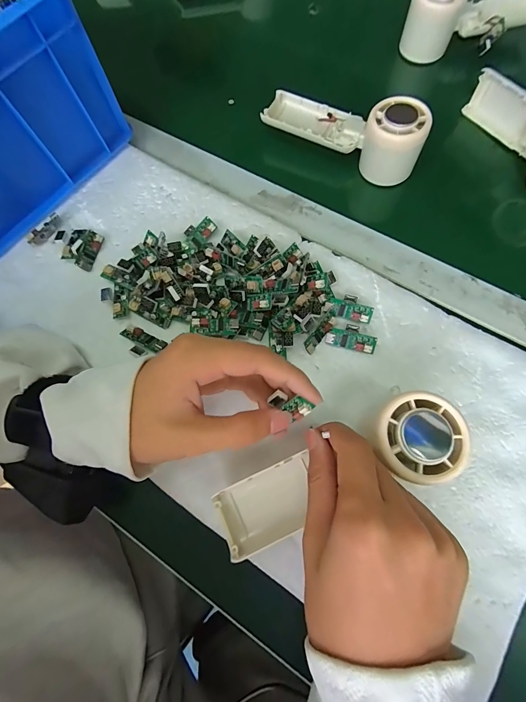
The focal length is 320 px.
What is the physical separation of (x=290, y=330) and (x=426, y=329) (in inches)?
4.60

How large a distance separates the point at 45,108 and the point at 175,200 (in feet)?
0.403

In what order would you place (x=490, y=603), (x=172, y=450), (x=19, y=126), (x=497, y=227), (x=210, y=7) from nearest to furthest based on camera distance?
(x=172, y=450) < (x=490, y=603) < (x=19, y=126) < (x=497, y=227) < (x=210, y=7)

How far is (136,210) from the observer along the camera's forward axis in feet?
1.073

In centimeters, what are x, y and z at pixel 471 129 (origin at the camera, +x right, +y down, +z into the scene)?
(23.2, -24.7, 36.0)

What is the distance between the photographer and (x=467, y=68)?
0.408 meters

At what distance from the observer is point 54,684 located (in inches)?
8.88

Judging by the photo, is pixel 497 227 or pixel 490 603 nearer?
pixel 490 603

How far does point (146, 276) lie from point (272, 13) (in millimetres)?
542

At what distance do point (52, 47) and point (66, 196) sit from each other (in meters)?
0.117

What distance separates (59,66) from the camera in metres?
0.268

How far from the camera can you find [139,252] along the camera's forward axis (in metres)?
0.286

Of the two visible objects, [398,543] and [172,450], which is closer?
[398,543]

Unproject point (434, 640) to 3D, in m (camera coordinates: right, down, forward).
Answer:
(0.078, 0.131, 0.146)

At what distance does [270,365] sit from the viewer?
0.192m

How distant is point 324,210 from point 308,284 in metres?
0.106

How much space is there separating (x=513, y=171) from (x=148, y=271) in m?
0.393

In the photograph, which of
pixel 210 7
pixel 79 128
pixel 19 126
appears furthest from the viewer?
pixel 210 7

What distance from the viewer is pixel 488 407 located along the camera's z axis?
254mm

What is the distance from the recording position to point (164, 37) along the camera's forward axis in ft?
1.653

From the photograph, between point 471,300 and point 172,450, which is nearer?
point 172,450

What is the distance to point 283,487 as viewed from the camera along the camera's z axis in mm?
224

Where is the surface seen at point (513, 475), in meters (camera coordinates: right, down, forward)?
(0.183, 0.091, 0.237)
